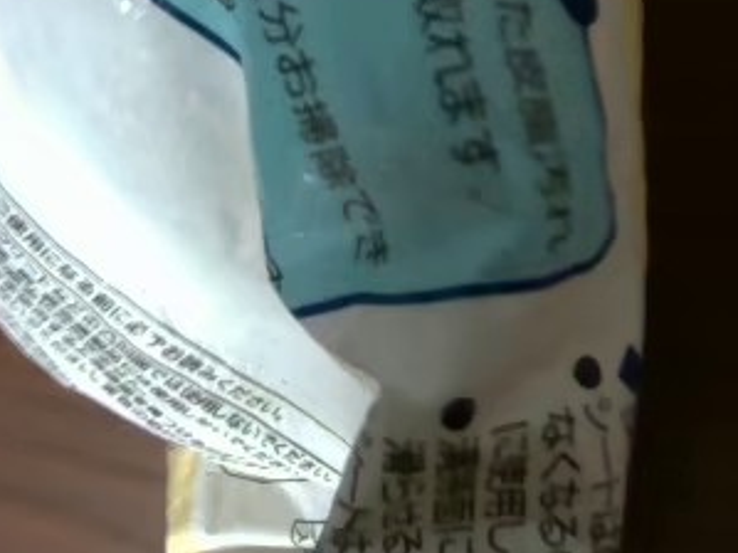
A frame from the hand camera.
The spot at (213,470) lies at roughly 14 cm from the camera.
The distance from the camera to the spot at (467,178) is 7 cm.
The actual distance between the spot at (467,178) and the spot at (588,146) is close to 1 cm.
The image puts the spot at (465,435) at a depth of 7 cm.
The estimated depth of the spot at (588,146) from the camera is 7 cm.
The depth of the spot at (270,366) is 11 cm.
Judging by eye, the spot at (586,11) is 7 cm from the camera.
